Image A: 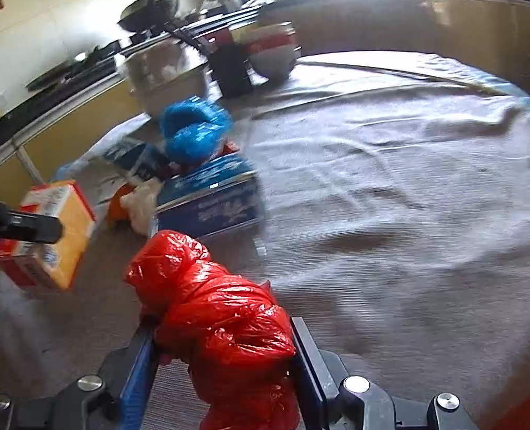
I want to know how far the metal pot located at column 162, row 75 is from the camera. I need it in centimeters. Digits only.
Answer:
55.2
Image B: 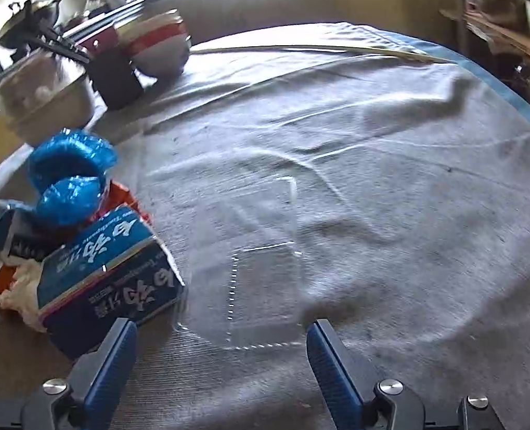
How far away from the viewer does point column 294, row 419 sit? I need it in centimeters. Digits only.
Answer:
12.1
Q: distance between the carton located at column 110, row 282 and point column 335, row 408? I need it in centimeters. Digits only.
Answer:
13.7
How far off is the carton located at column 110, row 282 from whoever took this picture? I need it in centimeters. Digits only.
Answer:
16.2
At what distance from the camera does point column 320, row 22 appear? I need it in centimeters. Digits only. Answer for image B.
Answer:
126.1
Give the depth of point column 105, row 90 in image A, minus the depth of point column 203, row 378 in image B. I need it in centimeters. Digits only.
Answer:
61.3
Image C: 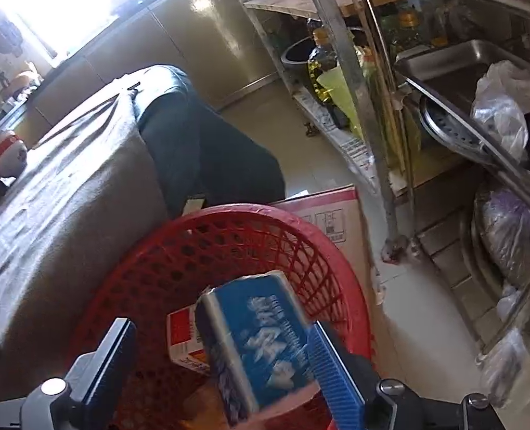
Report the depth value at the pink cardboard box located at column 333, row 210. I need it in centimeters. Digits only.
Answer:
38.8
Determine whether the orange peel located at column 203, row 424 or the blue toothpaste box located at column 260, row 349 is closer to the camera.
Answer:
blue toothpaste box
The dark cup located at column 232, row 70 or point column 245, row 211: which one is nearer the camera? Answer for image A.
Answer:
point column 245, row 211
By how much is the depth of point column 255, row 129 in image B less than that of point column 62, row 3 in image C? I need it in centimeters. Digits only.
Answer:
120.8
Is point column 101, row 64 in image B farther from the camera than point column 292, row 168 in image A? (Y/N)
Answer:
Y
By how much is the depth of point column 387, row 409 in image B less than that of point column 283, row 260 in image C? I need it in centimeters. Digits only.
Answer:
18.2
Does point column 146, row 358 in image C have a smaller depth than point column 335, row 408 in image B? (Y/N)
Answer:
N
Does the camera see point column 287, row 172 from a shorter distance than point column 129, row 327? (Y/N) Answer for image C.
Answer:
N
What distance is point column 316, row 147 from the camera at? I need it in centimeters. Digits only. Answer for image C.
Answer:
115.9
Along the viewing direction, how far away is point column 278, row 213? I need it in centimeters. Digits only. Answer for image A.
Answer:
27.0
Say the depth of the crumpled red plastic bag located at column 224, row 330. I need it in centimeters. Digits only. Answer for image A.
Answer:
9.3
